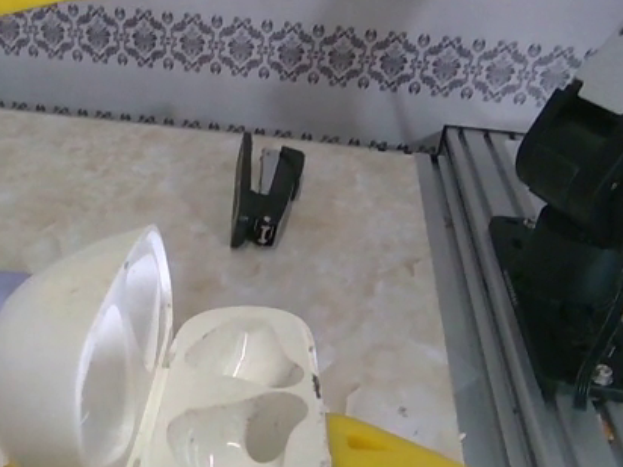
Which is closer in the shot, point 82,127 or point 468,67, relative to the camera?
point 82,127

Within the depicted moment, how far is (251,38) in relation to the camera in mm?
694

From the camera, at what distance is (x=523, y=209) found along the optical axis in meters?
0.584

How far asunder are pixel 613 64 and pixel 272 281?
260mm

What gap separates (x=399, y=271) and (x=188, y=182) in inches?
8.62

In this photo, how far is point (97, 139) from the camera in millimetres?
620

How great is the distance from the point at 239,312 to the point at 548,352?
0.362 metres

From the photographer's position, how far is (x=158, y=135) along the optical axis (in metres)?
0.645

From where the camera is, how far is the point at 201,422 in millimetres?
68

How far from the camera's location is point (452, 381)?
394 mm

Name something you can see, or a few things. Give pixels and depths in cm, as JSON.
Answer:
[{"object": "open charging case", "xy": [238, 454], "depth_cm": 6.7}]

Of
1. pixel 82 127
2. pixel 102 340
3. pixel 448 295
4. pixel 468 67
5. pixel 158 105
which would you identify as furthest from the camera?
pixel 158 105

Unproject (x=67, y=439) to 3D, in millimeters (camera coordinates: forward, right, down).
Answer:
(52, -22, 19)

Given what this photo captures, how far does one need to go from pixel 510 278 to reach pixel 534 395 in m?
0.113

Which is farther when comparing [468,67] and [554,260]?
[468,67]

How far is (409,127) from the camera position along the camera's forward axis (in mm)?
740

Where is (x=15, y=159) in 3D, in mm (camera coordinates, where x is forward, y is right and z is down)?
(566, -297, -75)

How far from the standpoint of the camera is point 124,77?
2.393ft
